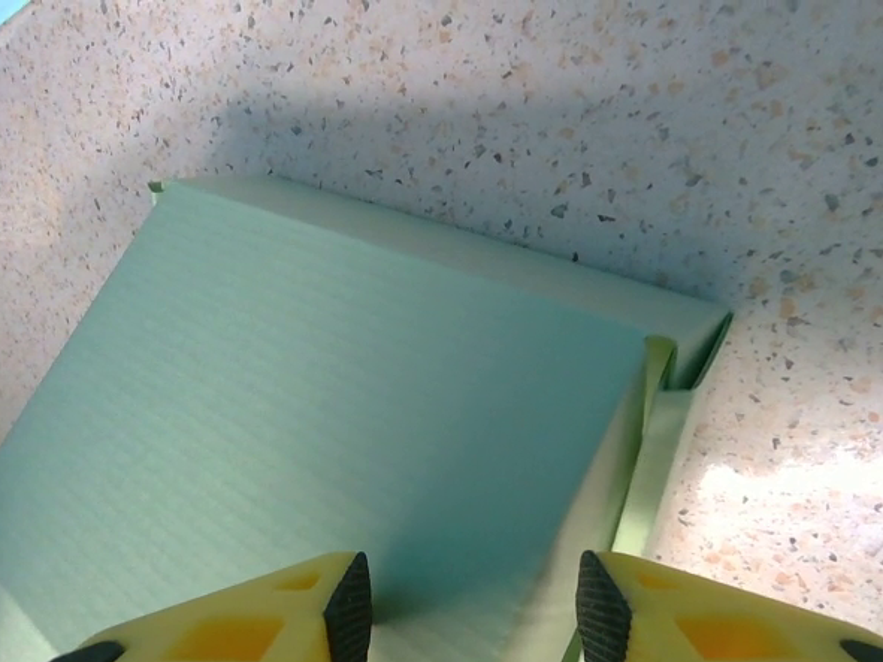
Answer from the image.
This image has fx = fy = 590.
What's the approach-axis offset to the box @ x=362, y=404 from the fingertips? Tell me briefly. -> Approximately 3.4 centimetres.
Homework: in the wrist camera image, how far above or below the gripper axis is the box? Tell me briefly. -> Should be 1.3 centimetres up.
Left or right: which way must the jaws travel to line up with the box? Tell me briefly. -> Confirmed: left.
